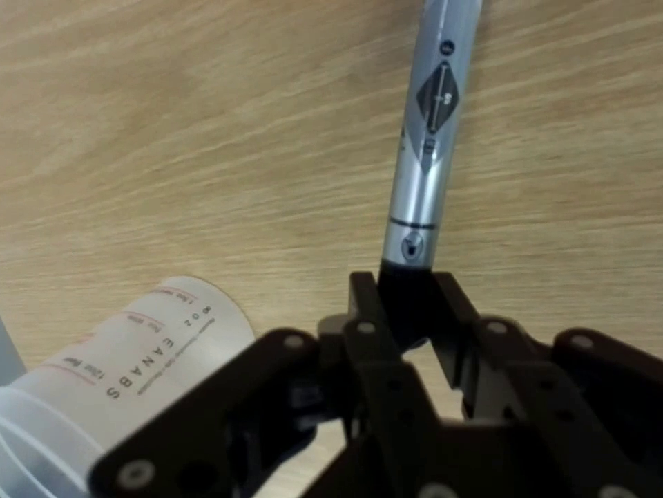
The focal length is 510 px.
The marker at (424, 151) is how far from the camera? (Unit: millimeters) The marker at (424, 151) sits about 152 mm away.
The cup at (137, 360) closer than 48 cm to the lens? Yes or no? Yes.
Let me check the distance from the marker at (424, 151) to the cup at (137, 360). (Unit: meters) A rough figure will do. Roughly 0.14 m.
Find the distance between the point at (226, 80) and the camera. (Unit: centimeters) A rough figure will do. Approximately 20 cm.
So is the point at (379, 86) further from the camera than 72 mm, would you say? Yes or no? Yes.
